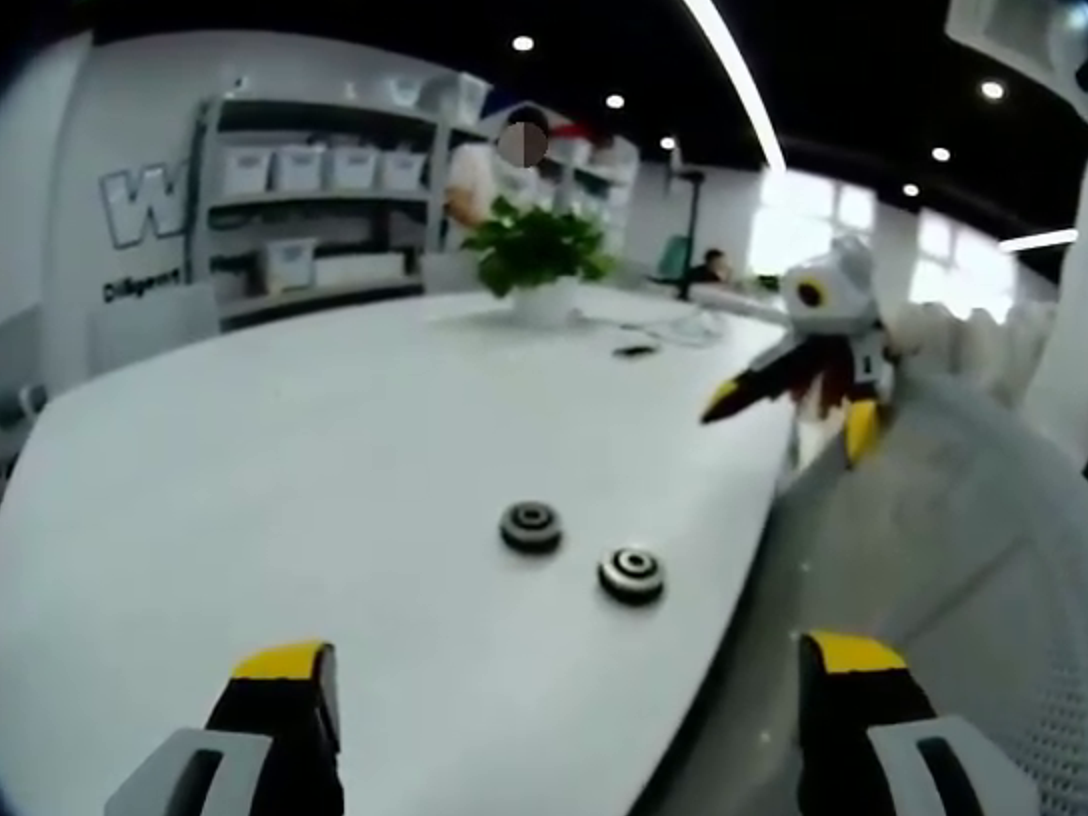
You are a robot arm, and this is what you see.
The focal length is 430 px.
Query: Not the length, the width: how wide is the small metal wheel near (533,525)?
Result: 0.041 m
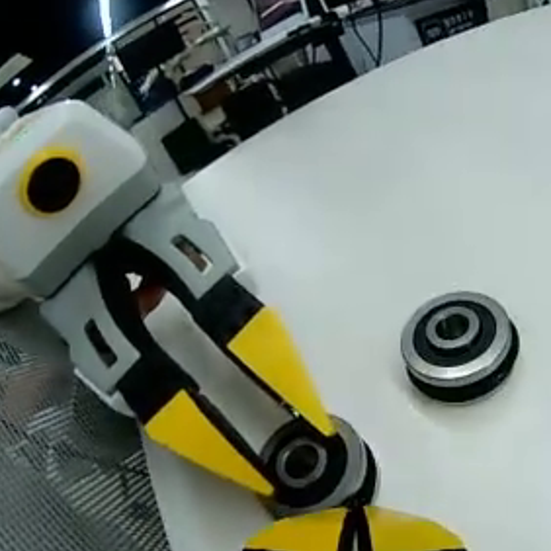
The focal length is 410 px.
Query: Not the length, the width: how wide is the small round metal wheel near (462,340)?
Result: 0.041 m
